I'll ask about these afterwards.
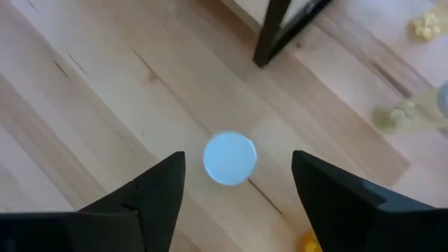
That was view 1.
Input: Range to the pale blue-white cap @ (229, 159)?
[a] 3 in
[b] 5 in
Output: b
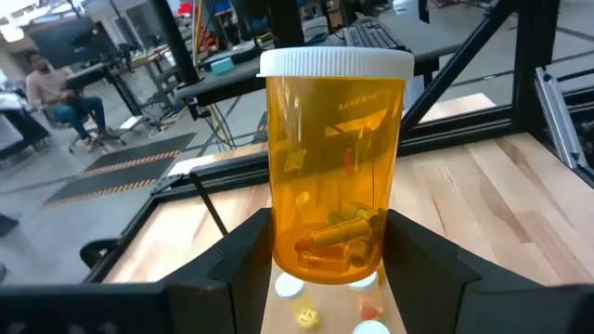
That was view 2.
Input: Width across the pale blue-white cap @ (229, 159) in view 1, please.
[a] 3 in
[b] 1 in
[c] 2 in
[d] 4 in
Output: b
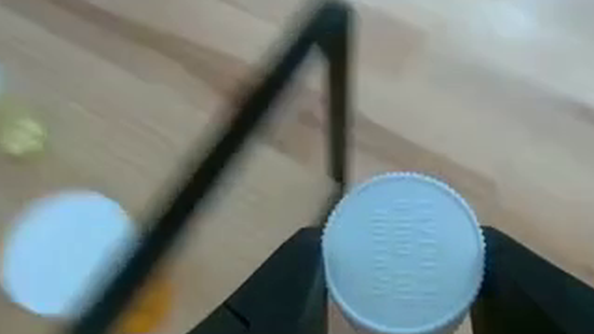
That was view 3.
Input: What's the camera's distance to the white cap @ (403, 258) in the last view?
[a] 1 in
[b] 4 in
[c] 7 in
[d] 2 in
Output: b
